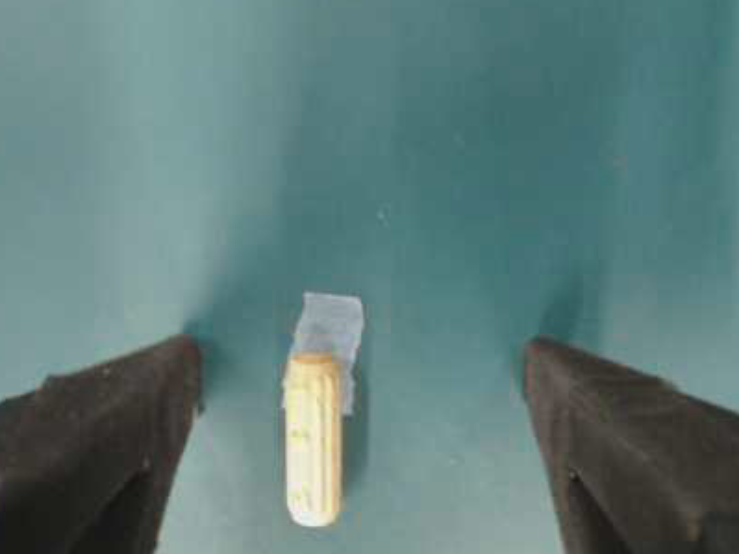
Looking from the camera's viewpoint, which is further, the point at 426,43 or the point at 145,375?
the point at 426,43

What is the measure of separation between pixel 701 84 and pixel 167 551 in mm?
109

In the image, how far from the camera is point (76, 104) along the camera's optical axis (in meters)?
0.177

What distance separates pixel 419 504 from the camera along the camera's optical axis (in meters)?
0.189

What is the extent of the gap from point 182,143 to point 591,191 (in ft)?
0.198

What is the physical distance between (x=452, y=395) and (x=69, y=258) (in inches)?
2.43

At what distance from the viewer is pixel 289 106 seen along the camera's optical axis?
0.575 feet

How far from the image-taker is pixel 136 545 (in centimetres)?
13.2

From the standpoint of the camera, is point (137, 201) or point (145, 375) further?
point (137, 201)

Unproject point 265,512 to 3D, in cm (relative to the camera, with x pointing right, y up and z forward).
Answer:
(-1.6, -3.7, 19.0)

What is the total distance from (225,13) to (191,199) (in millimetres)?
27

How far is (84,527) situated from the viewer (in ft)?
0.380

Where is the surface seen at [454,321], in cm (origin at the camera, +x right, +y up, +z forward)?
(1.3, -0.7, 18.1)

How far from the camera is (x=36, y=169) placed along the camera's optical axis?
18.0 cm

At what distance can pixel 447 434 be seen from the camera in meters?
0.186

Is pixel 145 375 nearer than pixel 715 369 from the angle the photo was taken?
Yes

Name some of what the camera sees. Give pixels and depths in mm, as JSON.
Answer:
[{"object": "rod", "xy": [315, 436], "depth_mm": 179}, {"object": "pale-blue tape square", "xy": [330, 319], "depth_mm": 182}]

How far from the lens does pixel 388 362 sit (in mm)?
183
